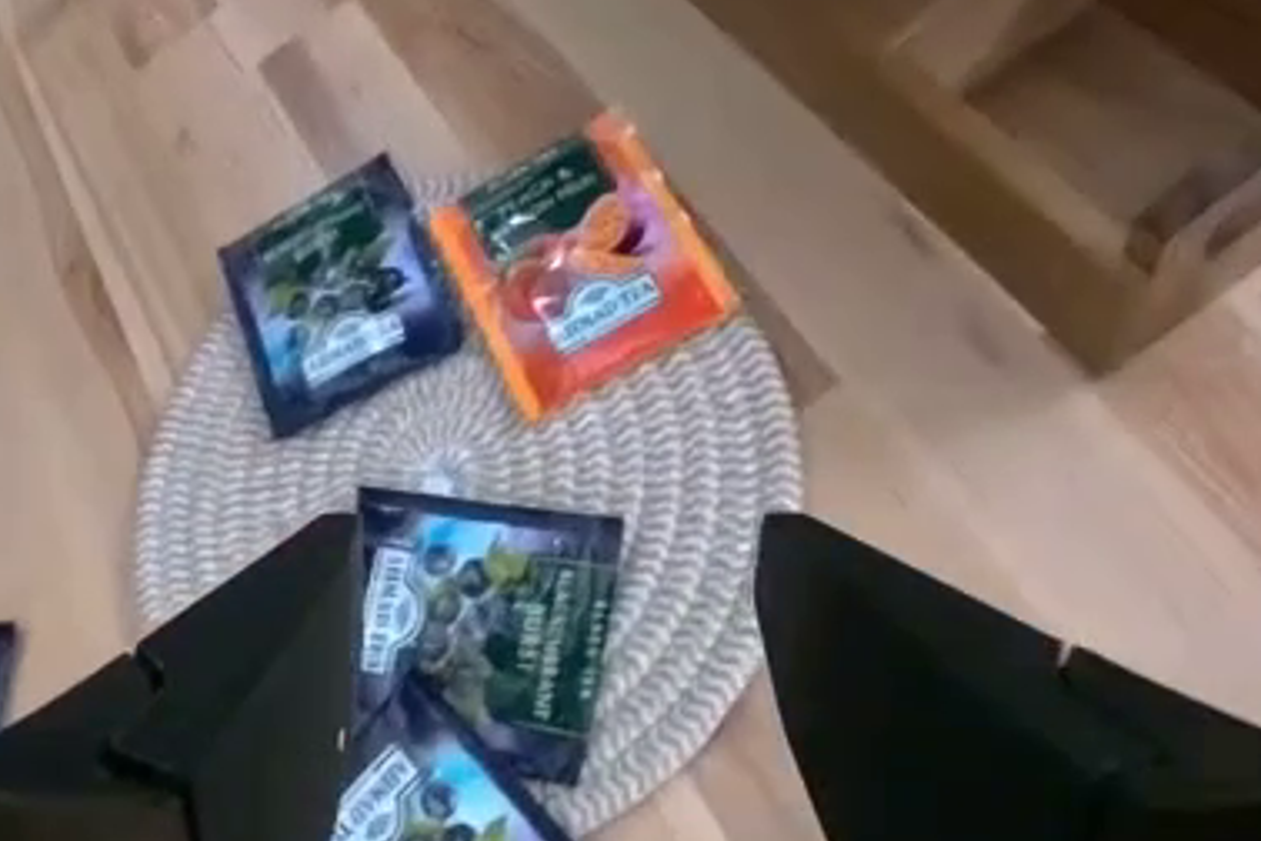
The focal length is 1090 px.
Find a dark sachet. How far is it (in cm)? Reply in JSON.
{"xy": [348, 318], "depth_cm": 32.7}
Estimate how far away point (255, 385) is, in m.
0.339
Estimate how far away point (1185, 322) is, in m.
0.257
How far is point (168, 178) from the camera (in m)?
0.398
